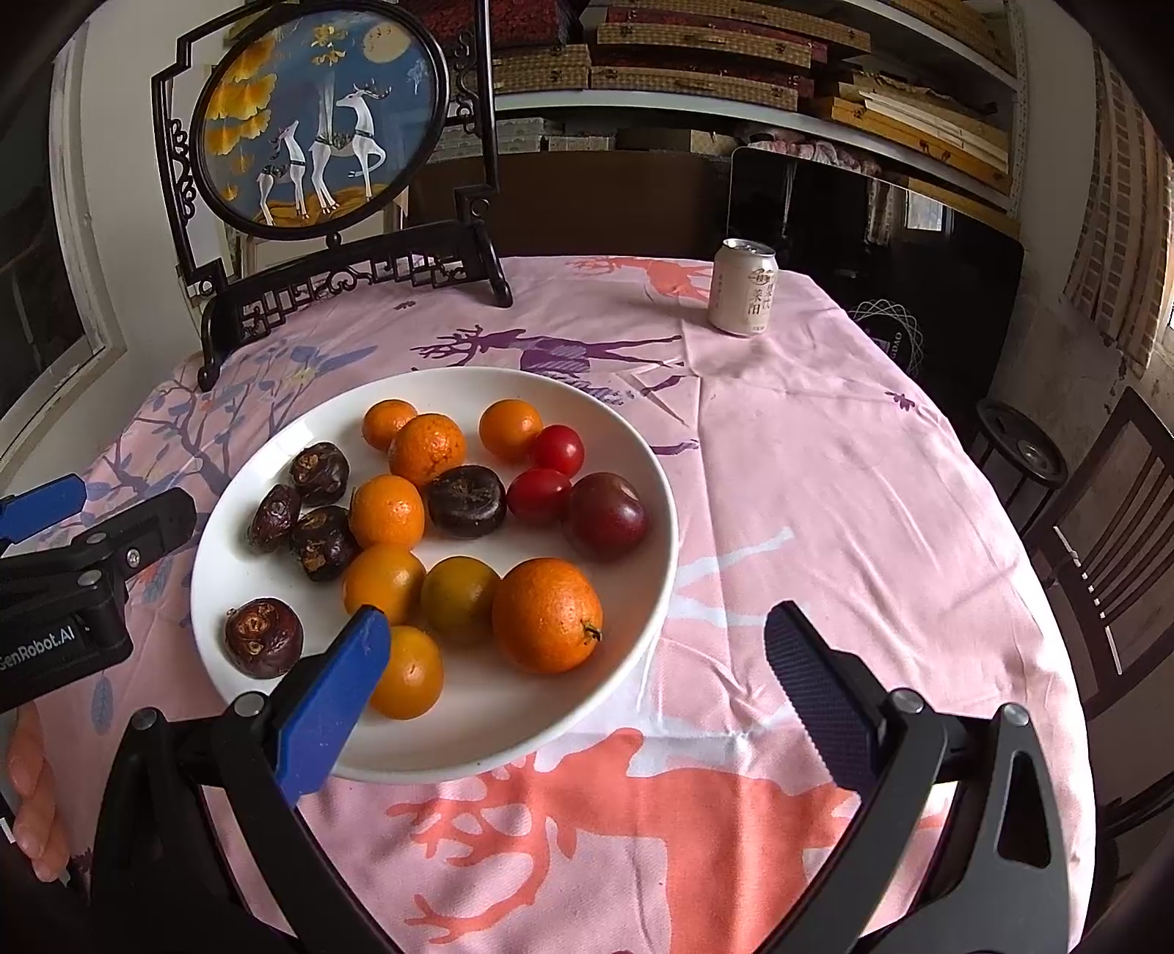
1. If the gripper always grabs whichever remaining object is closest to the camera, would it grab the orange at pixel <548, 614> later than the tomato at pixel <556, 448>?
no
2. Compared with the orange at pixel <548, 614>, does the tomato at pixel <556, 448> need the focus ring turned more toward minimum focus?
no
